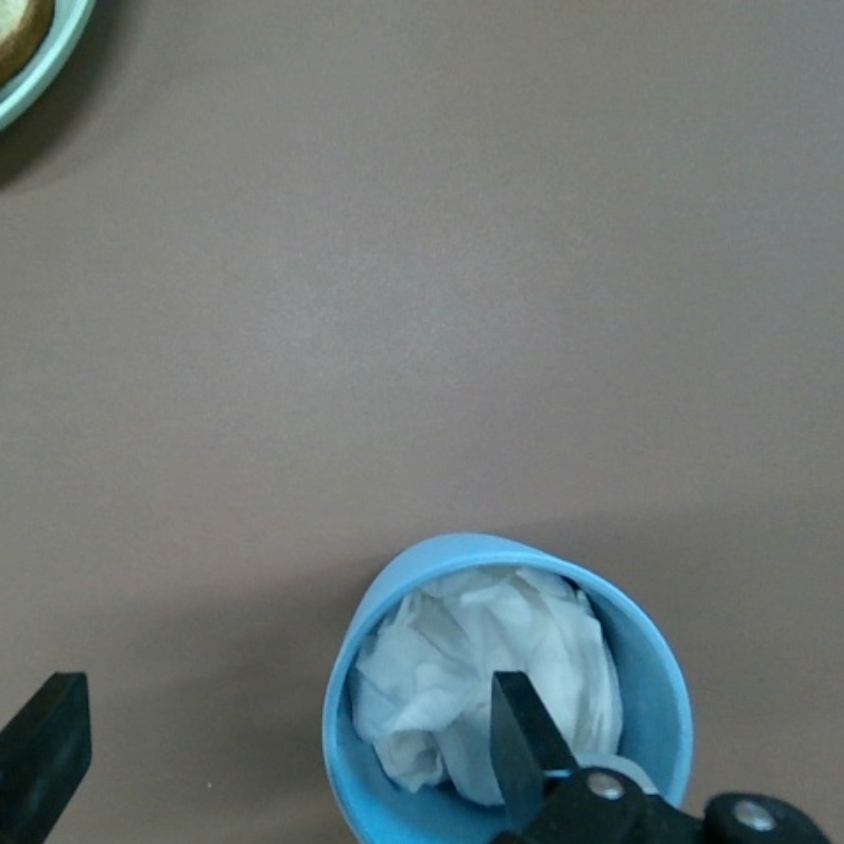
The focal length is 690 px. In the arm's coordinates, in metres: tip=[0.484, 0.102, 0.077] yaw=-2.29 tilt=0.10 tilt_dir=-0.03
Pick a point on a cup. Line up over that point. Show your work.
Cup: pixel (383, 813)
Spot straight below the gripper: (323, 595)
Gap right in the image ≈ 0.021 m
Gap up in the image ≈ -0.032 m
Image right, in the arm's axes = (cos(yaw), sin(yaw)) = (cos(-2.29), sin(-2.29)) = (-0.659, -0.752)
Image up, in the arm's axes = (-sin(yaw), cos(yaw)) = (0.752, -0.659)
Move = gap right × image right + gap up × image up = 0.021 × (-0.659, -0.752) + (-0.032) × (0.752, -0.659) = (-0.038, 0.005) m
Target = tip + move = (0.484, 0.102) + (-0.038, 0.005) = (0.446, 0.107) m
Distance to move = √((-0.038)² + 0.005²) = 0.038 m
Lined up already (within 0.02 m)? 0.038 ≥ 0.02, so no
